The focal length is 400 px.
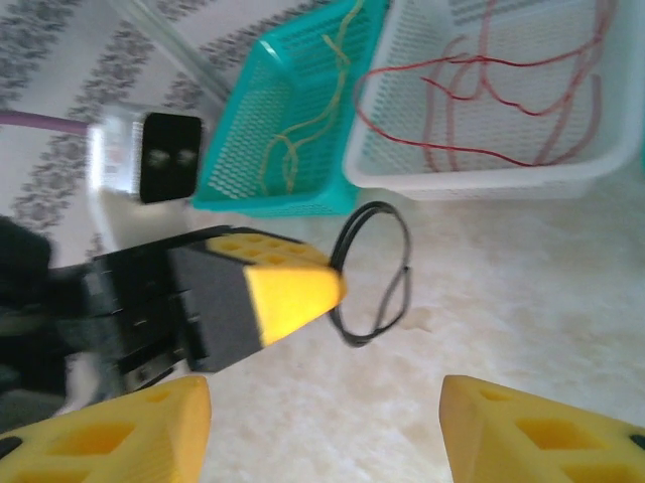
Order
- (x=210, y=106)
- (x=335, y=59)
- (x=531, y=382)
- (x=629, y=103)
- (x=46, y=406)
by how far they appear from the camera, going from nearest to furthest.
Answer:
(x=46, y=406) → (x=629, y=103) → (x=531, y=382) → (x=335, y=59) → (x=210, y=106)

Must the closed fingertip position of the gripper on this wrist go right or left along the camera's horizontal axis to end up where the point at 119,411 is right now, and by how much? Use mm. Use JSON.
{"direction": "left", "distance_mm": 38}

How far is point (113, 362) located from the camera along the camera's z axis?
165mm

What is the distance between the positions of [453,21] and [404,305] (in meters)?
0.407

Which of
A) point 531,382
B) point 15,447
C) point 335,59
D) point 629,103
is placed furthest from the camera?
point 335,59

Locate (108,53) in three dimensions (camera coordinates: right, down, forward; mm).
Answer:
(-395, -354, 723)

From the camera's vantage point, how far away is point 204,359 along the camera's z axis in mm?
184

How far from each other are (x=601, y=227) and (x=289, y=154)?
1.465ft

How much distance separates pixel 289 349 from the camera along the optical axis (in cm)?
50.9

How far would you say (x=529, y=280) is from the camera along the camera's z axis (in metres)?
0.387

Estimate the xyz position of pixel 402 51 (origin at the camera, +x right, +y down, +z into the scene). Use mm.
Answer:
(104, -254, 515)

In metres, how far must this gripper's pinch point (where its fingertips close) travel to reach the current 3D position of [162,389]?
0.036

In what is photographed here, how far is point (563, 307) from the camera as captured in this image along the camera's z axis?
361mm

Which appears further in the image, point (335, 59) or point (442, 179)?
point (335, 59)

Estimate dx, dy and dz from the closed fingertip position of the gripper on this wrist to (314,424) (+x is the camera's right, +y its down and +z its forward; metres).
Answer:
(-0.009, 0.166, 0.353)

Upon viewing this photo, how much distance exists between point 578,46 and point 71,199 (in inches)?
30.99

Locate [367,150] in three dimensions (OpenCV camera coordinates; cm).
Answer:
(5.2, -11.0, 45.9)

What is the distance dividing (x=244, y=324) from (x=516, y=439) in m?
0.118

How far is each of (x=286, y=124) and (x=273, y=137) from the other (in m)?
0.035

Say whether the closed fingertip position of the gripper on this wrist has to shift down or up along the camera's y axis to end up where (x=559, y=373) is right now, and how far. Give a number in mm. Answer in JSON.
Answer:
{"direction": "down", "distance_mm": 76}

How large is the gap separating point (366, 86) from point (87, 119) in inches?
20.70

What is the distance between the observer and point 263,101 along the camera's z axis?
0.682 metres

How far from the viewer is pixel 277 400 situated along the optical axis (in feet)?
1.595

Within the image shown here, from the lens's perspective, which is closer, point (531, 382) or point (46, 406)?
point (46, 406)

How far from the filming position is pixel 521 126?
0.451 meters

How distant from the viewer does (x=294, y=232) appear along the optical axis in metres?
0.589

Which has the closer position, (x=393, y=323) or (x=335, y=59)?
(x=393, y=323)
